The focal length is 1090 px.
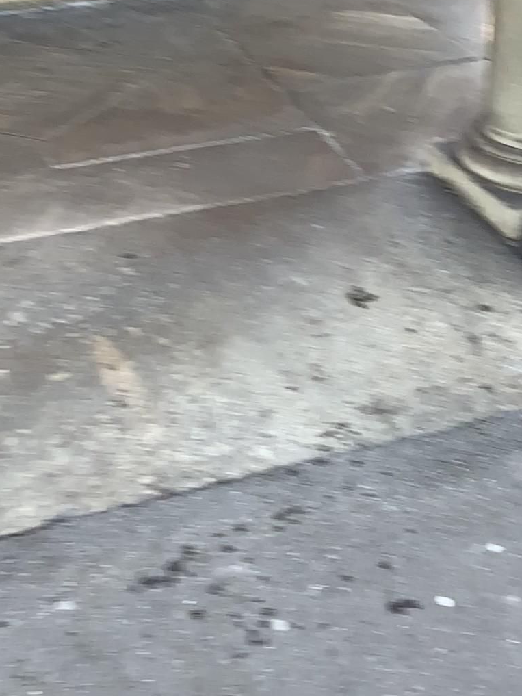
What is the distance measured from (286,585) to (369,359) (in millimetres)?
764

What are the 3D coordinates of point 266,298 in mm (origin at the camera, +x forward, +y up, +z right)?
(2985, 136, 16)

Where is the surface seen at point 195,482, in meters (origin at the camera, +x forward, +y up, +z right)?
(2.36, -0.28, -0.14)

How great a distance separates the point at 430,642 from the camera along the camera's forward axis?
1984 mm

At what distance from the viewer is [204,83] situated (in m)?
4.45

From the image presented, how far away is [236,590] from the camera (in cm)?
210

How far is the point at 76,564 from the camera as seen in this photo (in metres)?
2.17

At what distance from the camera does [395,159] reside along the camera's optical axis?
3717mm

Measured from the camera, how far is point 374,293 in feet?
9.76

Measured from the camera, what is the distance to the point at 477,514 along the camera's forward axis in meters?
2.25

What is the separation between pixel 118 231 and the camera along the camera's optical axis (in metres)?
3.36

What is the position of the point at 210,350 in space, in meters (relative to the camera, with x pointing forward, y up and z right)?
(2.79, 0.00, -0.13)

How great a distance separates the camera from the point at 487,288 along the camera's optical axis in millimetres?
2974
